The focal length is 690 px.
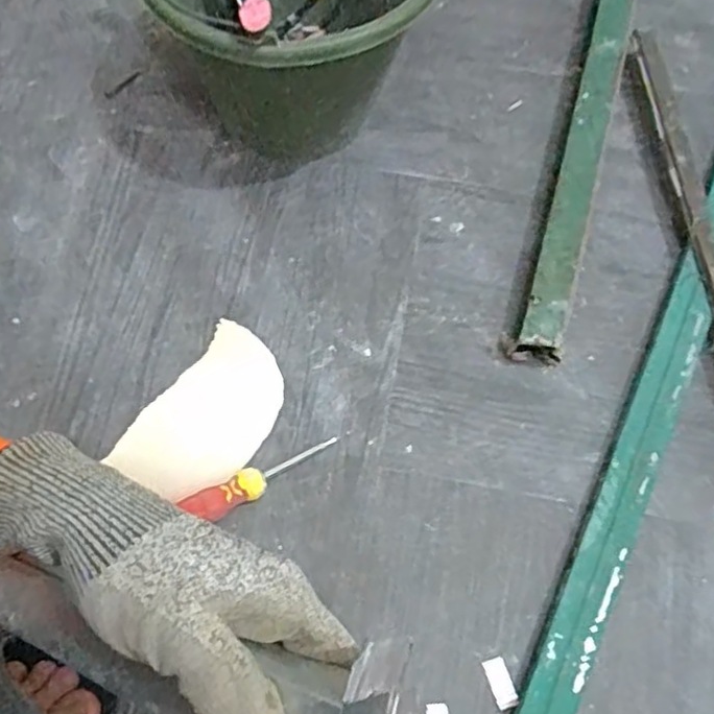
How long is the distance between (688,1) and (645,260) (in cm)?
32.0

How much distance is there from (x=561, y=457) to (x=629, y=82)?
0.407 meters

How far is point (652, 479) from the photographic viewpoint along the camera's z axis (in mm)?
575

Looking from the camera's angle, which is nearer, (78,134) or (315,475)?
(315,475)

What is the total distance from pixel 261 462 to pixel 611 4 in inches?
23.41

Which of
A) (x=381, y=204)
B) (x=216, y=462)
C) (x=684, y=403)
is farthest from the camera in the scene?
(x=381, y=204)

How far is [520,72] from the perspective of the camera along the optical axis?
79.5 centimetres

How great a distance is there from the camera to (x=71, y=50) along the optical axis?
783mm

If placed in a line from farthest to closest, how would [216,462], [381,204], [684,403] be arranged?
[381,204], [684,403], [216,462]

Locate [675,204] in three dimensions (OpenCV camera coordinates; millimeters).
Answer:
(295, -134, 703)

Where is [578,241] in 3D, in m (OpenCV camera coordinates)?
(0.192, -0.094, 0.650)

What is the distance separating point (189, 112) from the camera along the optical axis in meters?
0.739

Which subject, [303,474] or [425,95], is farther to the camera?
[425,95]

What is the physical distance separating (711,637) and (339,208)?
1.623 feet

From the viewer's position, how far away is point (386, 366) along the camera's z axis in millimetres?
626

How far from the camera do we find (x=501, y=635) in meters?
0.524

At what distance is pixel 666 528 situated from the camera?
0.574 meters

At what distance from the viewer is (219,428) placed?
563mm

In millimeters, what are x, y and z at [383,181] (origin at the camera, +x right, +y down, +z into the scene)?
(22, -165, 720)

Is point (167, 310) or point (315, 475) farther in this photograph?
point (167, 310)

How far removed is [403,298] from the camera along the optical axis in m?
0.660

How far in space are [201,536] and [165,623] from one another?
4.3 cm

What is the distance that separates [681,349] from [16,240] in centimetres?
62.3
